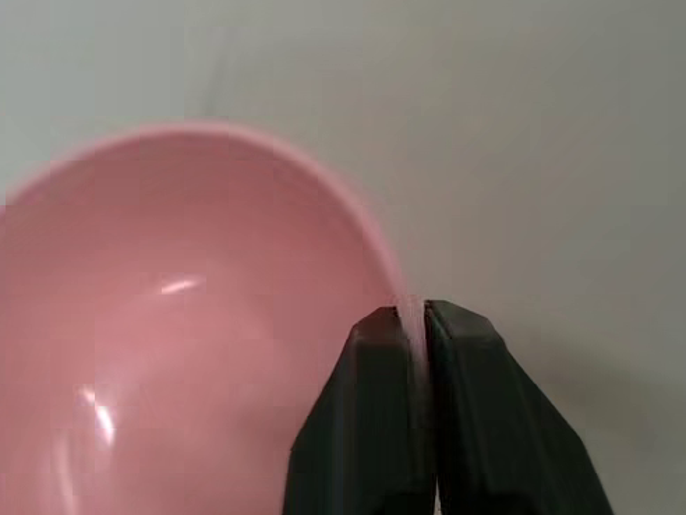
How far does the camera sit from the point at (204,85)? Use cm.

approx. 25.0 centimeters

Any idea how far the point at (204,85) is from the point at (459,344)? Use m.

approx. 0.212 meters

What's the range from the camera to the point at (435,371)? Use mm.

approx. 78 millimeters

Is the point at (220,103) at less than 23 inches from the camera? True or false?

true

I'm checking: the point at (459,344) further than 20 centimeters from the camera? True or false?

false

